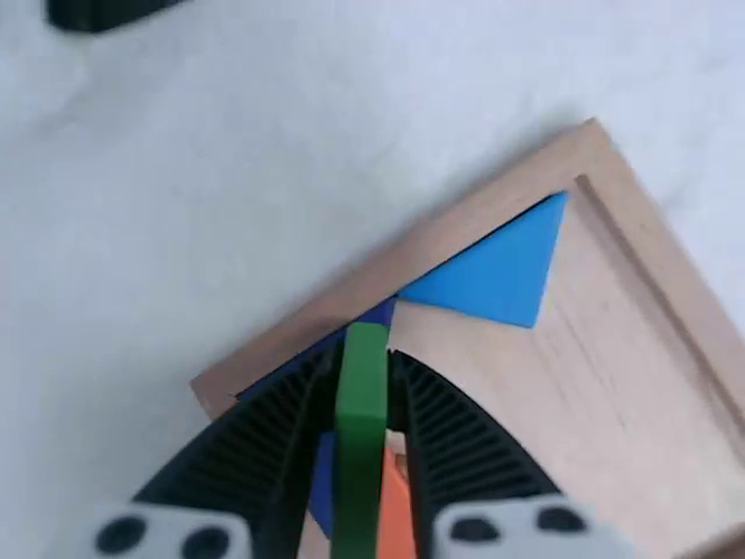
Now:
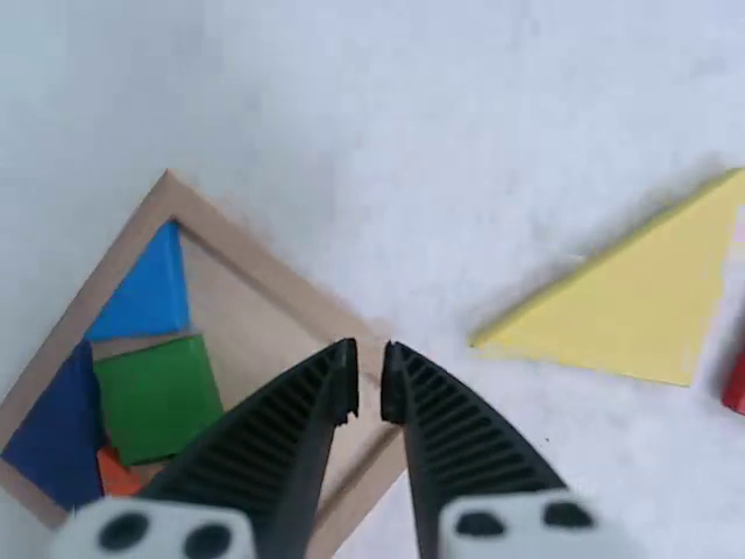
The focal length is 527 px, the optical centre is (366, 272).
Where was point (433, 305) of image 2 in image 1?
out of view
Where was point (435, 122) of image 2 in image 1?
out of view
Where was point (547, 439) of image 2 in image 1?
out of view
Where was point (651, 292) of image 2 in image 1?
out of view
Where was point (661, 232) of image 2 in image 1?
out of view
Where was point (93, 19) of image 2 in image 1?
out of view
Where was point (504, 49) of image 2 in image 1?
out of view
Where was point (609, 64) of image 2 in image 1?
out of view
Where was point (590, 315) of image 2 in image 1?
out of view
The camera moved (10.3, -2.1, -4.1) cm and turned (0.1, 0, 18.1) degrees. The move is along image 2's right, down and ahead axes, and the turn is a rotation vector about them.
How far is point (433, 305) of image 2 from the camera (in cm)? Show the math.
Same point in image 1: out of view, so can't triangulate
Depth by eye ≈ 18.1 cm
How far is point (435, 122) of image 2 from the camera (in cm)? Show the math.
Same point in image 1: out of view, so can't triangulate
Depth by eye ≈ 17.5 cm
